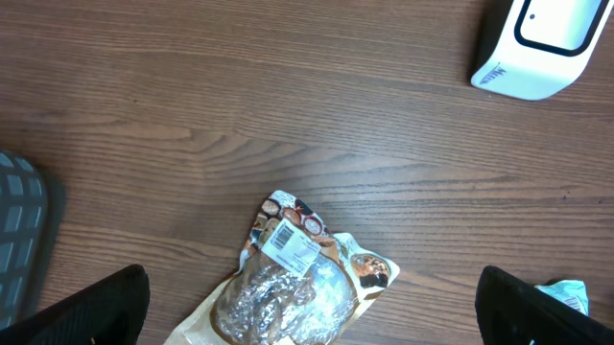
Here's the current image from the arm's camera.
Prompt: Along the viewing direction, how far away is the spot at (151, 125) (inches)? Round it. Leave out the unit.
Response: 14

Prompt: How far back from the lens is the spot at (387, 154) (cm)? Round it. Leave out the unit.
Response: 35

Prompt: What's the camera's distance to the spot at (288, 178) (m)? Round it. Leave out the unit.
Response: 0.35

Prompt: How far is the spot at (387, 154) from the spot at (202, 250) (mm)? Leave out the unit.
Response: 231

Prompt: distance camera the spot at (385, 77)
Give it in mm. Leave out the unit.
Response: 361

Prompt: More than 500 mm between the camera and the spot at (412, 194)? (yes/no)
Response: no

